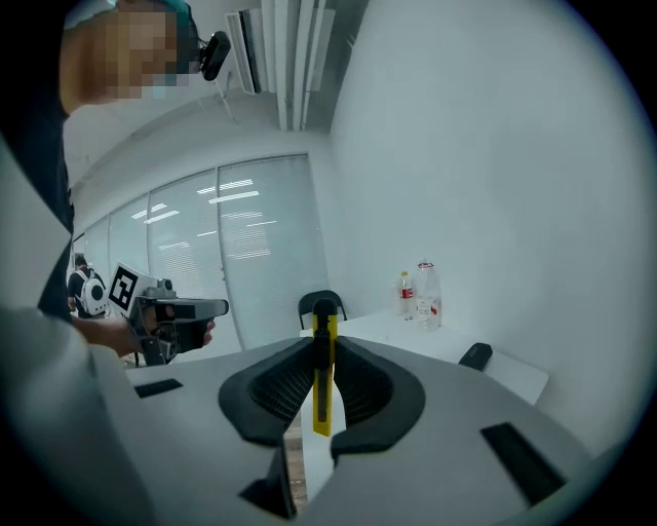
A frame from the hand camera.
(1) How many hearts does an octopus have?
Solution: An octopus has three hearts.
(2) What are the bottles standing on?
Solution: A white table.
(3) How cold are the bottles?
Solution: I can't tell their temperature from a photo.
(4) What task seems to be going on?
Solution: A gripper seems to be holding a yellow and black object while a person handles another device.
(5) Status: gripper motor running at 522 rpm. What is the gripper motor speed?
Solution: The gripper motor is running at 522 rpm.
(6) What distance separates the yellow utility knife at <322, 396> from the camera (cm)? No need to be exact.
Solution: 9 centimeters
